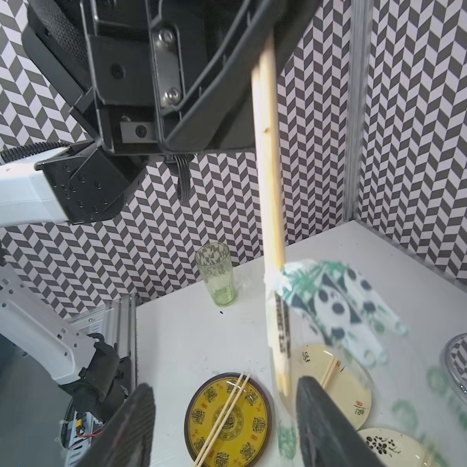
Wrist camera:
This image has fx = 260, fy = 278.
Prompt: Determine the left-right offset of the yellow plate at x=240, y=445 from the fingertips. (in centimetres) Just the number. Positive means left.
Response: -4.4

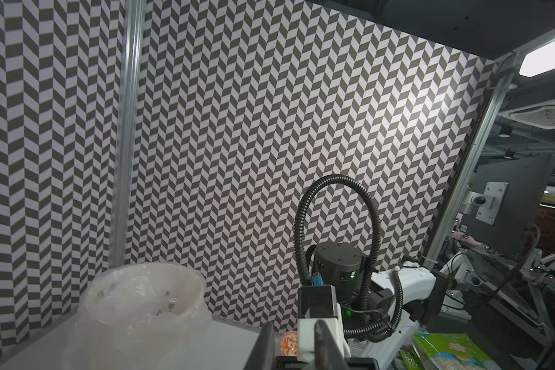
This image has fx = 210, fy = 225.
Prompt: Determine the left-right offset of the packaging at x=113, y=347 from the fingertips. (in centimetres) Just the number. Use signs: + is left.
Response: +25.5

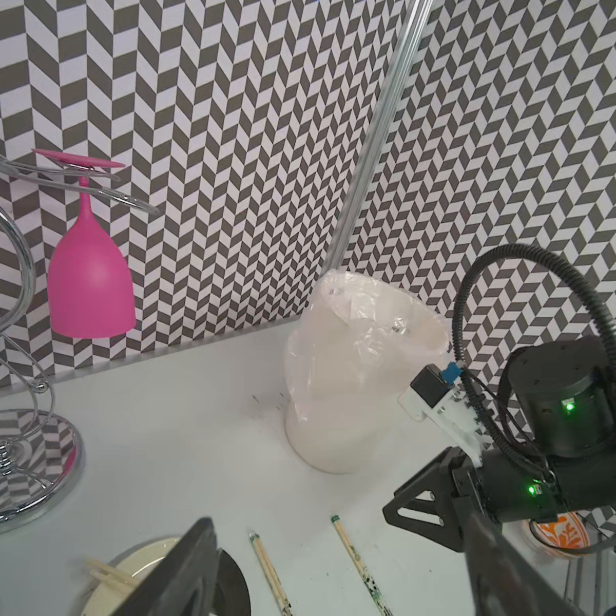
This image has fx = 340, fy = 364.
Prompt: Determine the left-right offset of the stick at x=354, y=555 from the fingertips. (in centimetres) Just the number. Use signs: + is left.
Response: -3.7

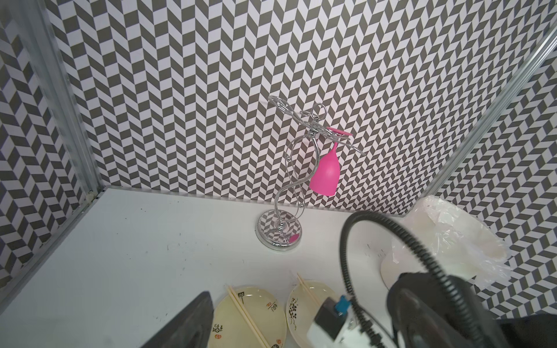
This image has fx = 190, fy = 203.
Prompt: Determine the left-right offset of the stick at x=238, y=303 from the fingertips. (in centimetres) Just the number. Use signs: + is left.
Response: +12.4

